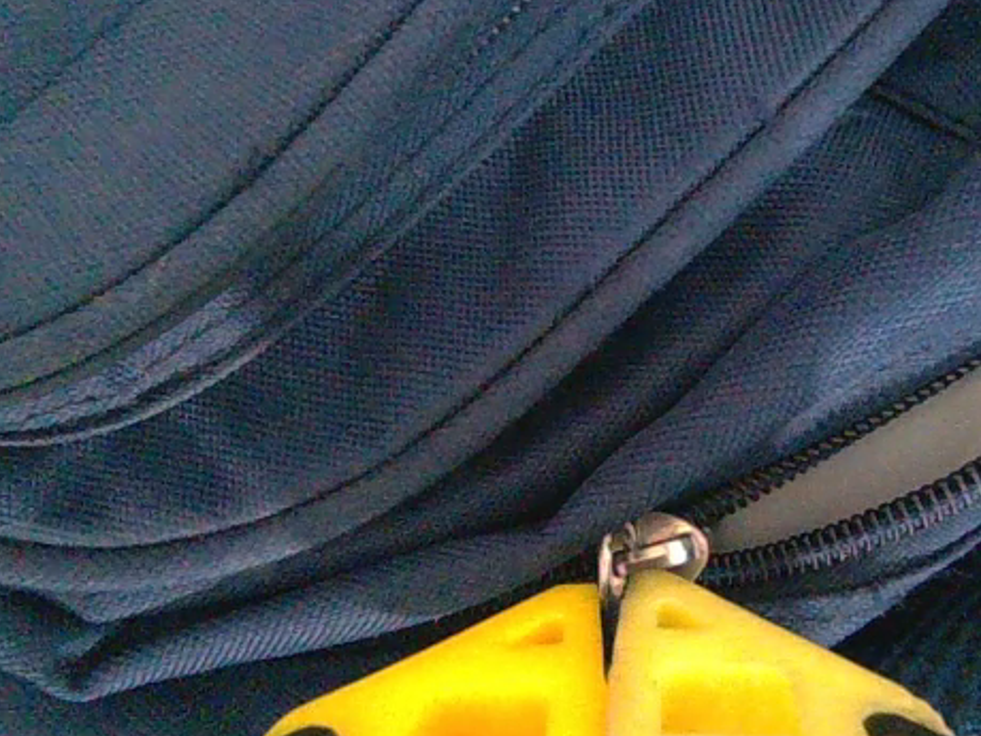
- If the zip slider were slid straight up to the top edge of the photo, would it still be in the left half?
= no
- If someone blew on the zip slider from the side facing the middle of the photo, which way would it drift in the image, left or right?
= right
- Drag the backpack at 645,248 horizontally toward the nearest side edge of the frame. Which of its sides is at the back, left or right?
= left
